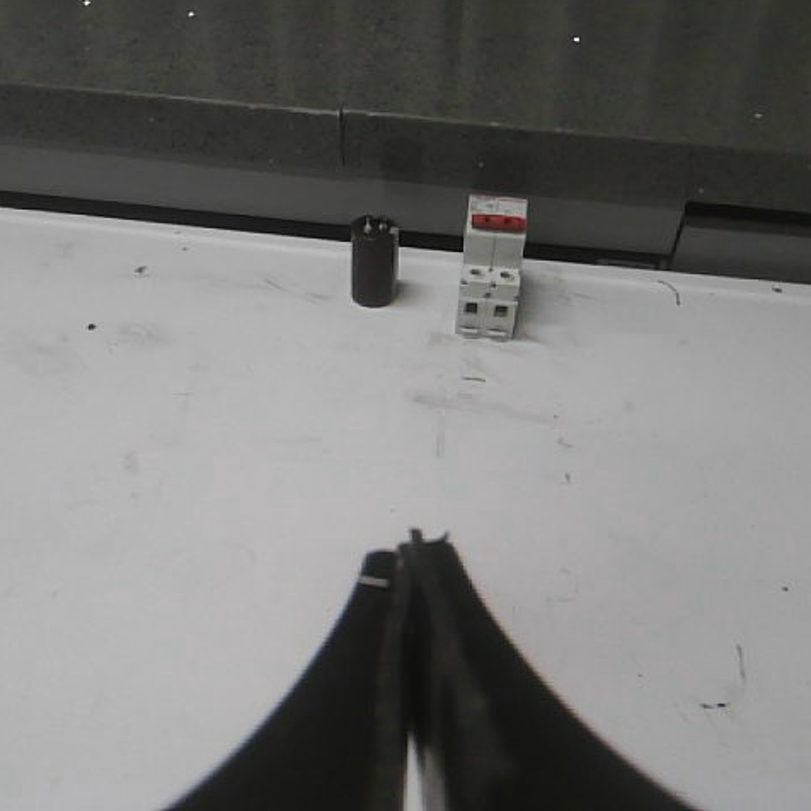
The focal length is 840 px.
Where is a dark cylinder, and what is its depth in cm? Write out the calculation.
Position in the image: (375, 235)
Endpoints: (374, 217), (374, 305)
Size in the image = 305 − 217 = 88 px
True size ≈ 5.6 cm
Distance from the camera = focal length × true size / size in the image = 840 × 5.6 / 88 = 53.5 cm
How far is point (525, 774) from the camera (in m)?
0.065
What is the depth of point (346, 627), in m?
0.090
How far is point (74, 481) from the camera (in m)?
0.419
